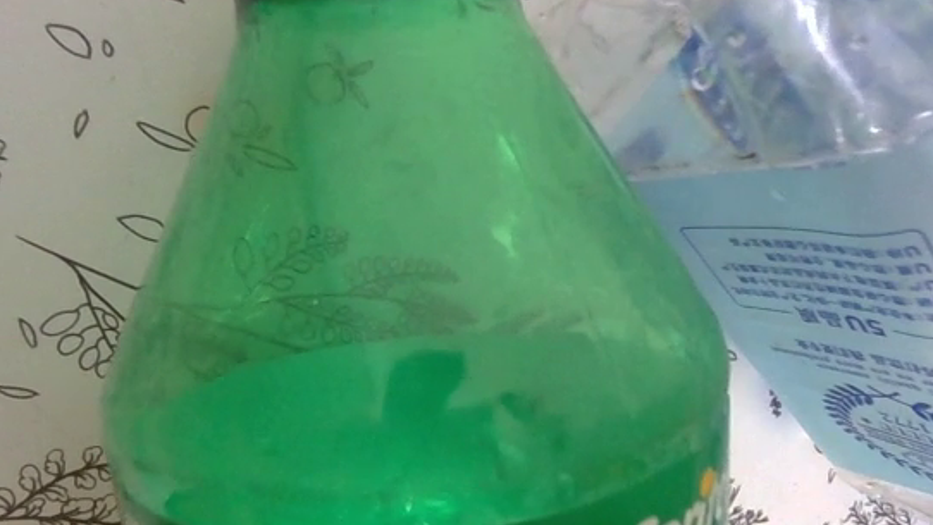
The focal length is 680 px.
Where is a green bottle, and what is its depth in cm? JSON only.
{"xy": [415, 401], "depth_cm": 5.4}
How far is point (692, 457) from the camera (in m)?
0.061
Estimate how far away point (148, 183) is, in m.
0.088
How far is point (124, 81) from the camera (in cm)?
8.5
